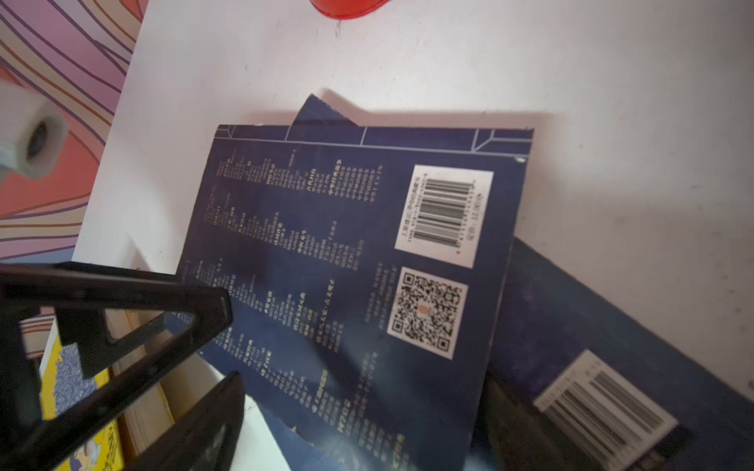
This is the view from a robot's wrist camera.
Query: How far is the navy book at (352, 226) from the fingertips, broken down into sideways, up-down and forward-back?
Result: Left: 0.7 centimetres, up: 3.7 centimetres, forward: 4.8 centimetres.
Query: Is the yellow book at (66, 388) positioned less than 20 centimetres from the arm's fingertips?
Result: No.
